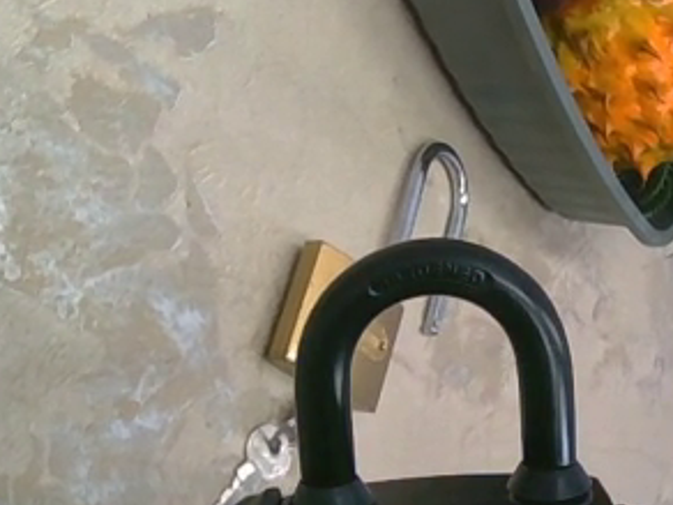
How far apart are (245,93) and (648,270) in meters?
0.40

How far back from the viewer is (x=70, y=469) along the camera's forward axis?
0.843ft

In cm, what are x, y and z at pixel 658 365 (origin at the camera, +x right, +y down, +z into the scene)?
(23.7, 8.2, 63.6)

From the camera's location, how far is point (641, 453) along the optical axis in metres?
0.61

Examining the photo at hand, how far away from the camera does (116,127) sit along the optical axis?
27.4 centimetres

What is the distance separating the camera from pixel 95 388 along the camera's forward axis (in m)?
0.26

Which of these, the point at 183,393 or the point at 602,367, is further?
the point at 602,367

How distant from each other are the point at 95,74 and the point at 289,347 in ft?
0.33

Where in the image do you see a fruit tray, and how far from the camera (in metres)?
(473,21), 0.358 metres

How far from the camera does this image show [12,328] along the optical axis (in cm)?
24.6

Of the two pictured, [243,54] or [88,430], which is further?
[243,54]

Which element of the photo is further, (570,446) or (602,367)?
(602,367)

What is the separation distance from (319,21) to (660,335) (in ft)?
1.34

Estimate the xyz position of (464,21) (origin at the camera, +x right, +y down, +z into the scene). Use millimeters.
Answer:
(51, -90, 362)

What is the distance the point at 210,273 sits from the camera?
29.9 centimetres

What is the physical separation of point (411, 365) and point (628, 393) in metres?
0.27

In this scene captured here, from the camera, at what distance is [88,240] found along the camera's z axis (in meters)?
0.27

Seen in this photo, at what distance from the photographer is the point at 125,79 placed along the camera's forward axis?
0.28m

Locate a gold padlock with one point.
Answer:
(305, 291)
